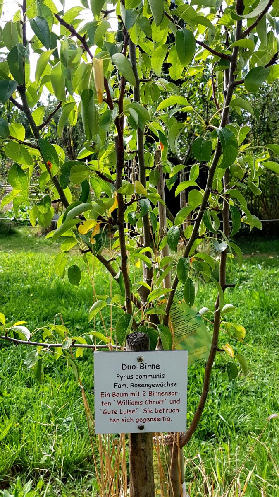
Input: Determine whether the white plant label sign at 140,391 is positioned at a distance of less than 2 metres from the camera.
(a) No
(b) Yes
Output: b
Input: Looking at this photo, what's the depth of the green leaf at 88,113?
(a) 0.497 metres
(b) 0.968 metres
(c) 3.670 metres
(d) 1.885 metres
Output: b
